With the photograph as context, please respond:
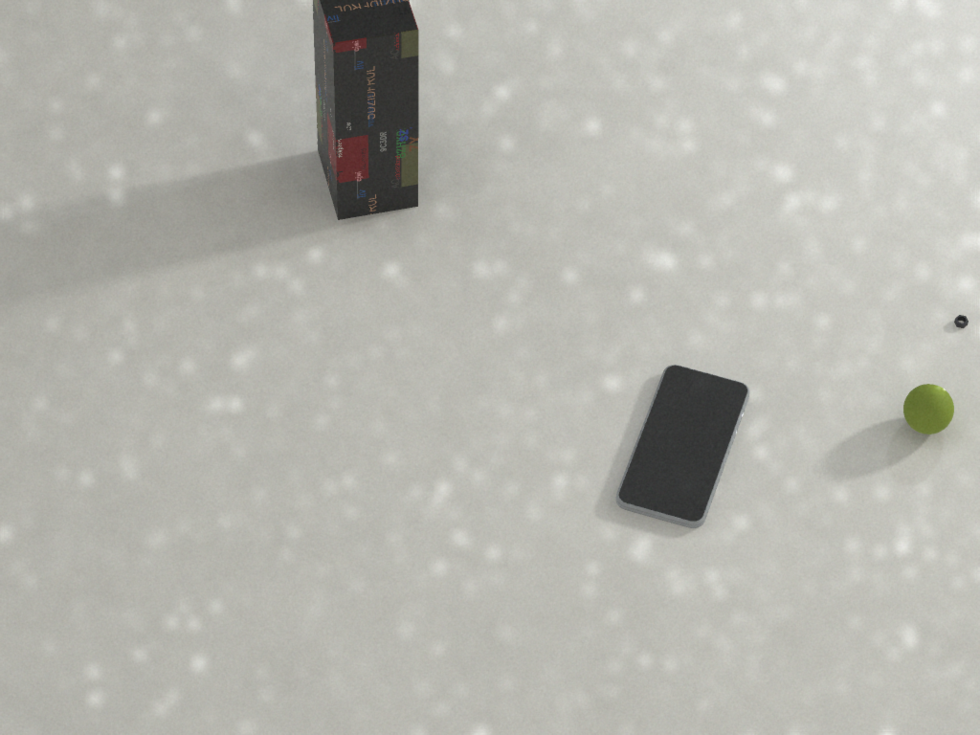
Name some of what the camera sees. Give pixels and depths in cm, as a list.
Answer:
- ball [928, 409]: 234.1 cm
- phone [682, 446]: 234.7 cm

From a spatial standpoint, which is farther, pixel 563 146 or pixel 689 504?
pixel 563 146

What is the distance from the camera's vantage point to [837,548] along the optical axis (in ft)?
7.541

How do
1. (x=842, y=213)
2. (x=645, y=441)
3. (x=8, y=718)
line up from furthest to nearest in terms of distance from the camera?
(x=842, y=213), (x=645, y=441), (x=8, y=718)

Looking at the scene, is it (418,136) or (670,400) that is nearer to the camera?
(670,400)

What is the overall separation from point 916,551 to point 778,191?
14.94 inches

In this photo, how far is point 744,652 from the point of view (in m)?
2.237

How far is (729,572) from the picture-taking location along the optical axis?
7.488ft

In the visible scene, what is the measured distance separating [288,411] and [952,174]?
61.3cm

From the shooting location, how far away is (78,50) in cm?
261.6

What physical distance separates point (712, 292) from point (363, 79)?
0.339 m

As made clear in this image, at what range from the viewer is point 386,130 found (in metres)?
2.427

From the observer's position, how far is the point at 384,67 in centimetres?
237.0

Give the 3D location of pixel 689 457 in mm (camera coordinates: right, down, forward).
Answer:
(156, 71, 2340)

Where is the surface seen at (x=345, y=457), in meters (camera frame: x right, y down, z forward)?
(-0.113, 0.071, 2.343)

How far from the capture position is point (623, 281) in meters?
2.463

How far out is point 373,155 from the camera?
2.447 m

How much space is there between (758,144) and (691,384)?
278 mm
